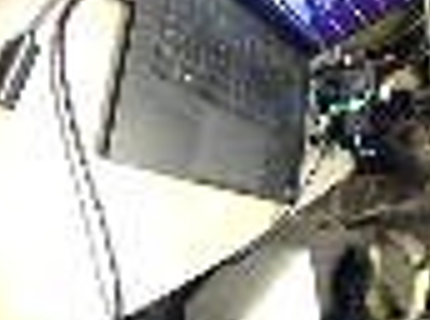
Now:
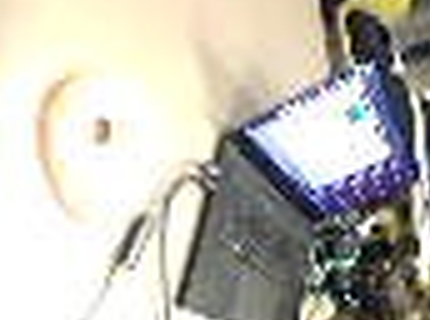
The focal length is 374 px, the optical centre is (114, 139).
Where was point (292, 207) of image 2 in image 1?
[265, 29]
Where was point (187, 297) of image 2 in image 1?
[116, 145]
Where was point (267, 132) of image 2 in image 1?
out of view
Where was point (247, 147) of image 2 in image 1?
out of view
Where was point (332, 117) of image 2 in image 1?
out of view
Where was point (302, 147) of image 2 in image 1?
out of view
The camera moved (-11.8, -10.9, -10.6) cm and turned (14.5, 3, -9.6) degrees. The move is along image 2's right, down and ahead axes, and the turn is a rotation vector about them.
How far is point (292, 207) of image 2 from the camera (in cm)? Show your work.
Same point in image 1: (265, 29)
Lens distortion: too large to triangulate
Depth ≈ 63.7 cm
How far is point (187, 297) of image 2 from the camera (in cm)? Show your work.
Same point in image 1: (116, 145)
Lens distortion: too large to triangulate
Depth ≈ 43.7 cm
